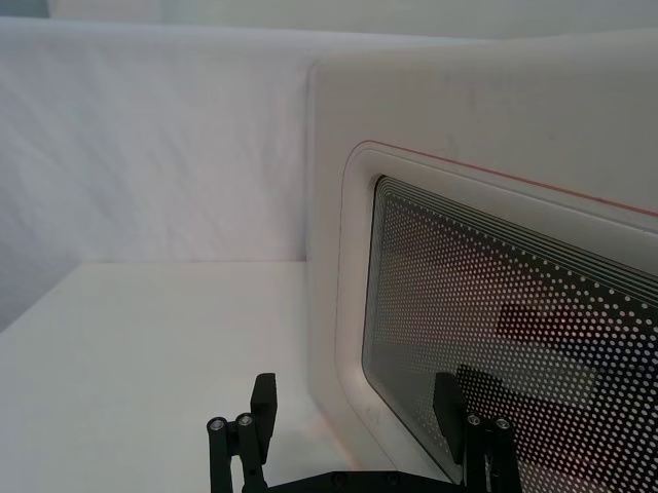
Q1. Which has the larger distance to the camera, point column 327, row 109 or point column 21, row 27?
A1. point column 21, row 27

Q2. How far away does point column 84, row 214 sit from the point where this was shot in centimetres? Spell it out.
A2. fifty-two centimetres

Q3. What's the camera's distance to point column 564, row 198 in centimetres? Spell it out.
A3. eleven centimetres

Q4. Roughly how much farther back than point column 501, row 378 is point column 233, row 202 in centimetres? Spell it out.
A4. thirty-eight centimetres

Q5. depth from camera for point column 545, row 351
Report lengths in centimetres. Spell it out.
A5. fourteen centimetres

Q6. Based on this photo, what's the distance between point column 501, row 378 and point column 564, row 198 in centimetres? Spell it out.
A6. eight centimetres

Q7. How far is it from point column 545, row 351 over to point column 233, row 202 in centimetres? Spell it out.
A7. forty-six centimetres

